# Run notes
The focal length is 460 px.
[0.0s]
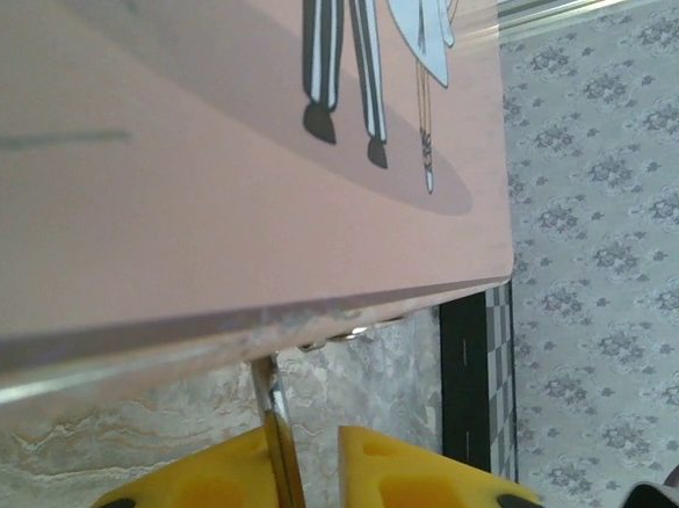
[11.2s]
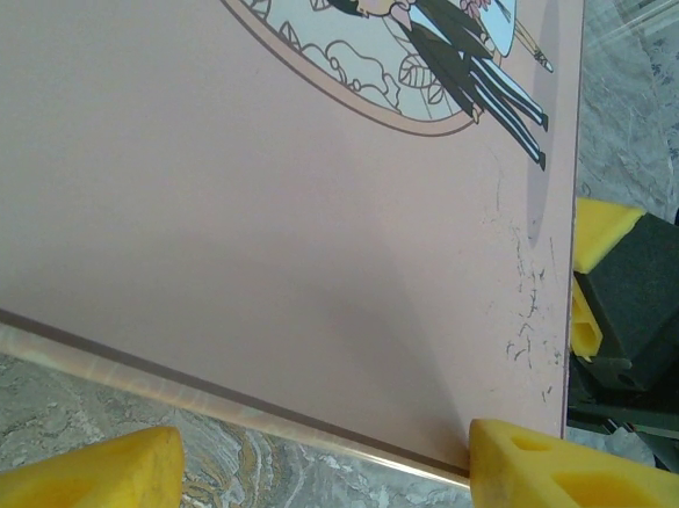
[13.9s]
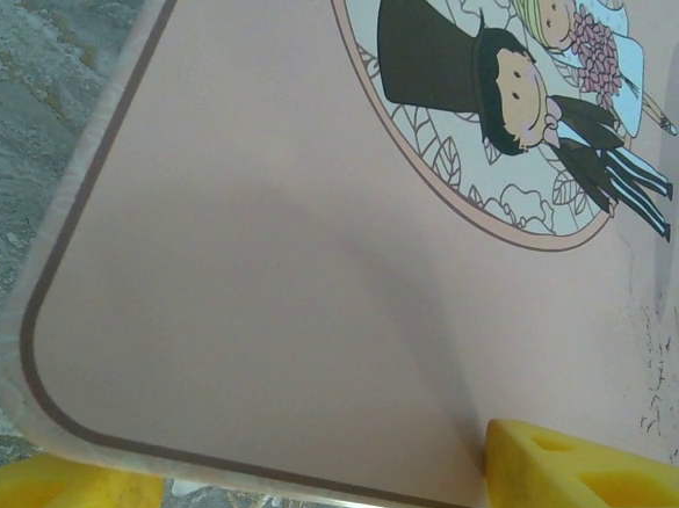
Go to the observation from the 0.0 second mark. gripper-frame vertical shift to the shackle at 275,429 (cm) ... up by 2
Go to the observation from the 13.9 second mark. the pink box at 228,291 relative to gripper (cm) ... left by 1, up by 4, back by 1
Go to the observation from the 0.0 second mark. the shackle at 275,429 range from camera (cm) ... 7
